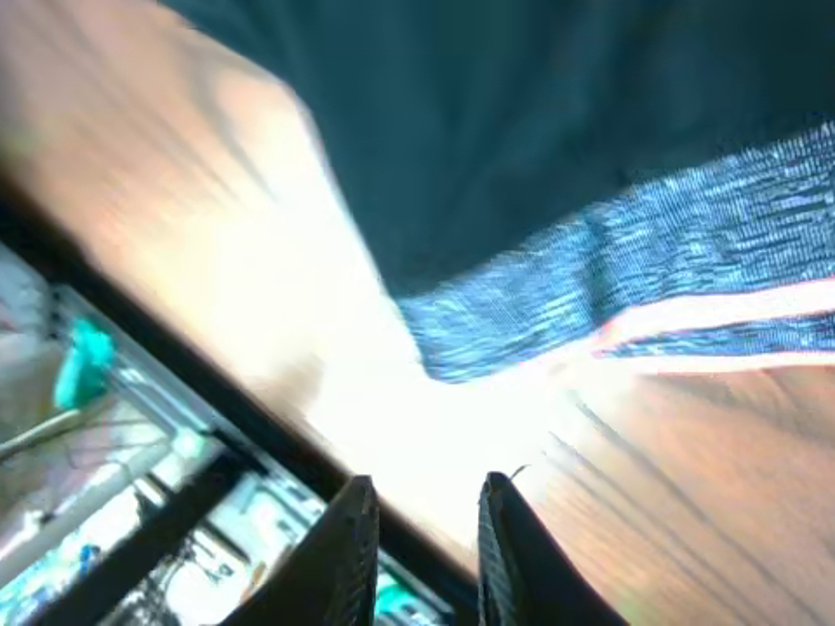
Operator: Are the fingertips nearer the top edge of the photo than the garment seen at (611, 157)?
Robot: No.
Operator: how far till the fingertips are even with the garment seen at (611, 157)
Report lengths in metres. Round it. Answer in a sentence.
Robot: Along the tool axis, the garment seen at (611, 157) sits beyond the tool tip by 0.07 metres.
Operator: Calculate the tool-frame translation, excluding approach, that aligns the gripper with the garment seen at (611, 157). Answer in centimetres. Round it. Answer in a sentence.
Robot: Aligning the claw with the garment seen at (611, 157) in gripper coordinates takes 5 centimetres to the right and 5 centimetres up.
